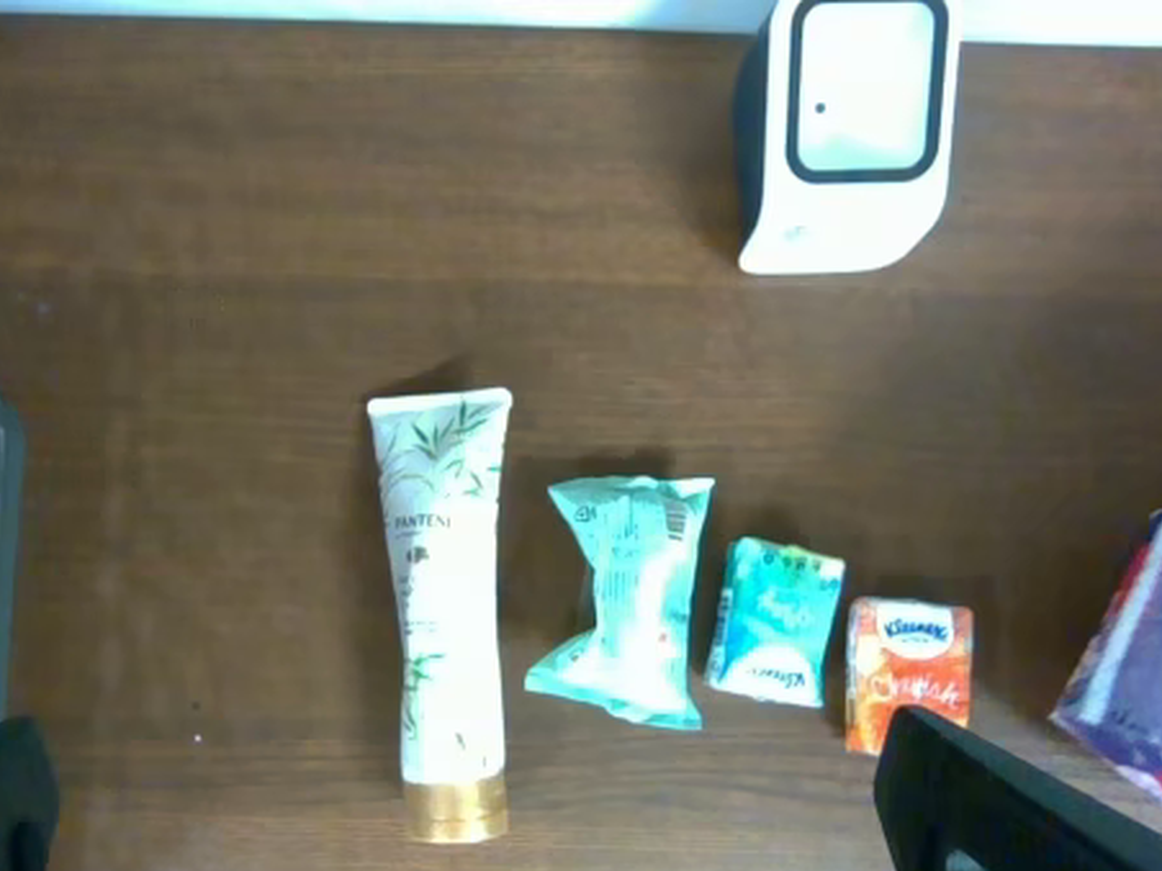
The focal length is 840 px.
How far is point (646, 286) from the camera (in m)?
0.455
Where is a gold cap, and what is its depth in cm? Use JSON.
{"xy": [456, 810], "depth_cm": 37.7}
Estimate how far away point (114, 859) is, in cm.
41.4
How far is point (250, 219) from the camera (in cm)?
45.6
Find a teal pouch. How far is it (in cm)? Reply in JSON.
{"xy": [615, 669], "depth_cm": 38.3}
